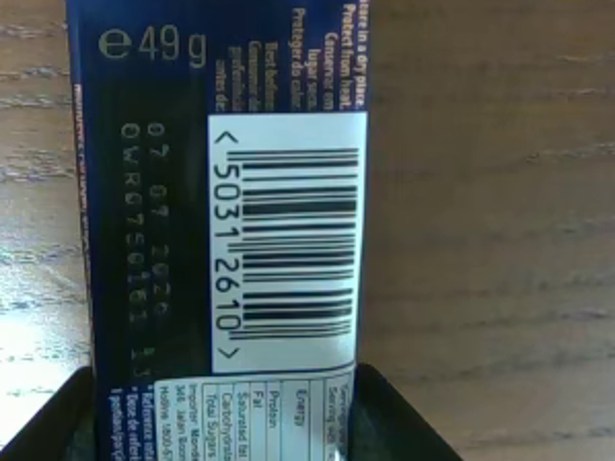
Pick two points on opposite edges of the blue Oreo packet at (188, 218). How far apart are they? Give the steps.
Physical size ~ 3.3 cm
Edge pixels: (83, 214), (363, 225)
Size in pixels = sqrt((363 - 83)**2 + (225 - 214)**2) = 280 px
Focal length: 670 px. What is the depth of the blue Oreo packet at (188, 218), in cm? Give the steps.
Depth = focal length * physical size / size in pixels = 670 * 3.3 / 280 = 7.9 cm
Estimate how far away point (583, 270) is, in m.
0.094
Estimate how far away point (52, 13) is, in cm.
8.4
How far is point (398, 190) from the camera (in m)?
0.090
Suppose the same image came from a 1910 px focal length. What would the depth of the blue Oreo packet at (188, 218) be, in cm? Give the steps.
Depth = focal length * physical size / size in pixels = 1910 * 3.3 / 280 = 22.5 cm
